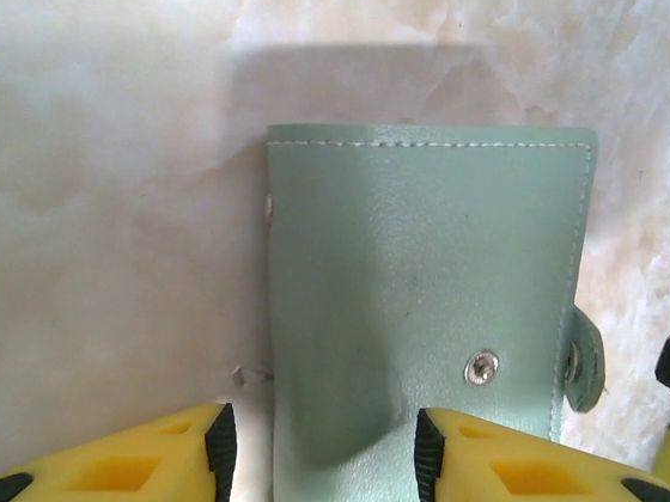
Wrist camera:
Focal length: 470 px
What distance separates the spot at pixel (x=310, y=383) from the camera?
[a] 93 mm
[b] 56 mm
a
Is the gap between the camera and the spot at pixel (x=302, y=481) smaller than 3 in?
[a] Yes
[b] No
b
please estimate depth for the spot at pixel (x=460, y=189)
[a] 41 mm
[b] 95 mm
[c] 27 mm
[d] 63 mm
b
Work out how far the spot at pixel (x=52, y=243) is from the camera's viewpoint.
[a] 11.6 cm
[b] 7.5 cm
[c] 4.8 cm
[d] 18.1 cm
b
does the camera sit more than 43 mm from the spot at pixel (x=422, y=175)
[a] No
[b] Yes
b
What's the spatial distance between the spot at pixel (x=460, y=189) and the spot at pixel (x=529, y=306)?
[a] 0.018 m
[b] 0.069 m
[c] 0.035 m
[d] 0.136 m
c
